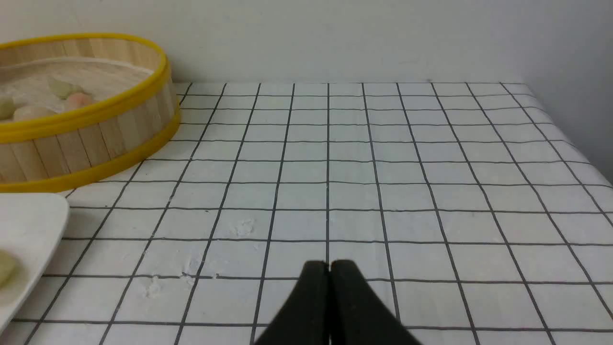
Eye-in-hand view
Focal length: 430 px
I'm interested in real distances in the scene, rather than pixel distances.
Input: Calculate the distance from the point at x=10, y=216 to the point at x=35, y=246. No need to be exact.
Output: 49 mm.
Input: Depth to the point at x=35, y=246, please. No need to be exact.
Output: 335 mm.
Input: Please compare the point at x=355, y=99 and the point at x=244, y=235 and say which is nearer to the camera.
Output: The point at x=244, y=235.
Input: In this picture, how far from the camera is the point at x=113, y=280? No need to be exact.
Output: 317 mm.
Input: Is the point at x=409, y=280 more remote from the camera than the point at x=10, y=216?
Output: No.
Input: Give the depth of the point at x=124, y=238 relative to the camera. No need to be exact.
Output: 352 mm.
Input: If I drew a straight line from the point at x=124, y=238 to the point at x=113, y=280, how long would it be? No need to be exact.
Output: 44 mm.
